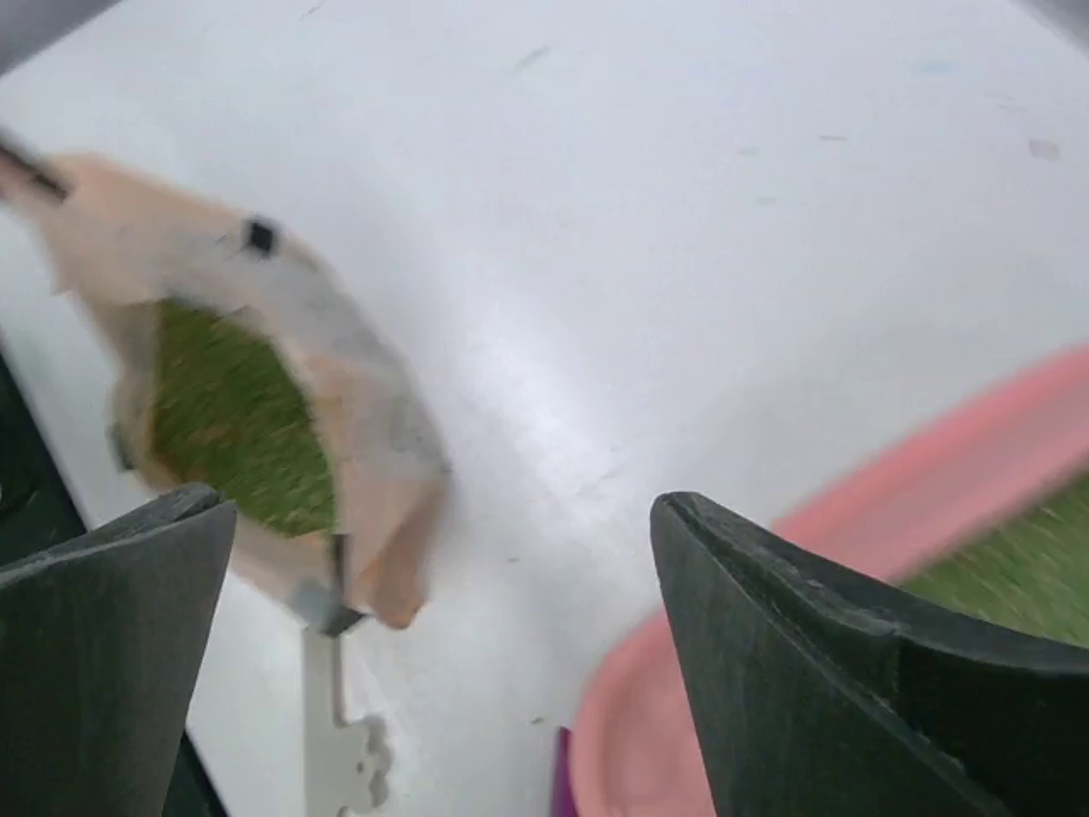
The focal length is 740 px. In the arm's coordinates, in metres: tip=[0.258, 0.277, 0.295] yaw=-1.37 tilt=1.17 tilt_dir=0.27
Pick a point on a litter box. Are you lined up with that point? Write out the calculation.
Litter box: at (1081, 416)
Where the gripper would land, going straight down: (525, 581)
Offset right in the image ≈ 0.233 m
Offset up in the image ≈ 0.058 m
Image right, in the arm's axes = (cos(yaw), sin(yaw)) = (cos(-1.37), sin(-1.37)) = (0.199, -0.980)
Image up, in the arm's axes = (-sin(yaw), cos(yaw)) = (0.980, 0.199)
Move = offset right × image right + offset up × image up = 0.233 × (0.199, -0.980) + 0.058 × (0.980, 0.199) = (0.103, -0.217) m
Goal = tip + move = (0.258, 0.277) + (0.103, -0.217) = (0.361, 0.060) m
Length of the move = √(0.103² + (-0.217)²) = 0.240 m
Lined up (within 0.02 m)? 0.240 ≥ 0.02, so no
